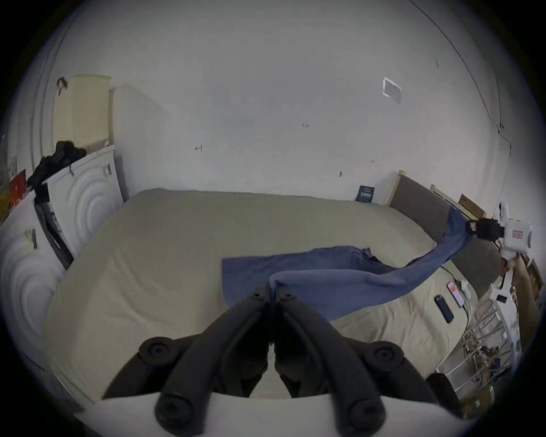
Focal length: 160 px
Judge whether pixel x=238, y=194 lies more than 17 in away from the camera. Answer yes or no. yes
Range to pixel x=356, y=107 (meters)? Pixel x=356, y=107 sits about 0.82 m away.
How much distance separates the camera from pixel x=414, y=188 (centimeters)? It's 92 cm away.
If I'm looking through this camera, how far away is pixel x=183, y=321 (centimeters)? It's roughly 30 cm from the lens.
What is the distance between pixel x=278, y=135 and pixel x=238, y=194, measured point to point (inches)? 17 in or so.
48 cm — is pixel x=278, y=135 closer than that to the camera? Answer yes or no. no
